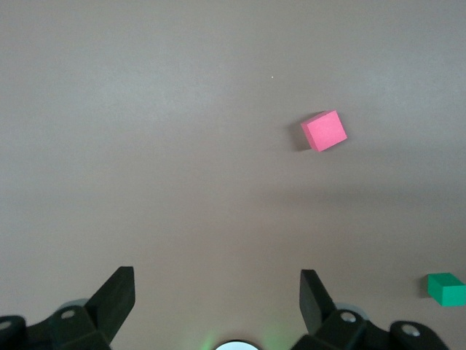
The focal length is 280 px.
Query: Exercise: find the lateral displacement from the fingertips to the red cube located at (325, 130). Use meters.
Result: 0.181 metres right
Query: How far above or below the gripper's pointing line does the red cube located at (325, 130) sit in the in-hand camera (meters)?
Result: 0.119 metres up
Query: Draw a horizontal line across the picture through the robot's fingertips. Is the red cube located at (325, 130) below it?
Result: no
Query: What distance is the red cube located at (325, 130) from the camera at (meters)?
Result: 0.534 metres
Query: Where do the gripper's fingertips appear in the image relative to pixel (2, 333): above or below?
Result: above
